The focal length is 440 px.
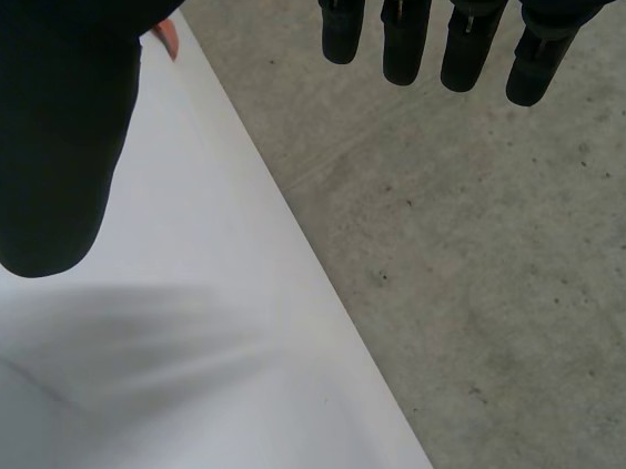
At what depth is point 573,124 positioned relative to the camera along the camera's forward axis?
585 mm

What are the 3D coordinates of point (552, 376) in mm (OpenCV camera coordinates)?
(316, 188, 564)

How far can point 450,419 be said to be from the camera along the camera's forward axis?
0.604 metres

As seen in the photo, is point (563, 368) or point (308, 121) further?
point (308, 121)

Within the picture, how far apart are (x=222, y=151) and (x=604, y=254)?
52.0 centimetres

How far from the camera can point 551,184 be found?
0.587 metres

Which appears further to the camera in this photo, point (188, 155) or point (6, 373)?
point (188, 155)

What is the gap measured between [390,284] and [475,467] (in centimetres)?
27.5

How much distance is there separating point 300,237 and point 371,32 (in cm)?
35.1

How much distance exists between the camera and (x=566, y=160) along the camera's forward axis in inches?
22.95

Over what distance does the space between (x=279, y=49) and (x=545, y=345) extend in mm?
628

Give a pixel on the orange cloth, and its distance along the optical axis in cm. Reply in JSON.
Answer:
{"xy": [168, 39], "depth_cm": 61.1}

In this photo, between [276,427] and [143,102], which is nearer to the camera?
[276,427]

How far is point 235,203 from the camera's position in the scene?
522mm

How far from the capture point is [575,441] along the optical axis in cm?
54.7

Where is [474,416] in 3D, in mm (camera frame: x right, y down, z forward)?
(223, 251, 593)

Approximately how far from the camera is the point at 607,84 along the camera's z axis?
0.574 meters

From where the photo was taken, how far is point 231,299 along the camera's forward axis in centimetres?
38.2
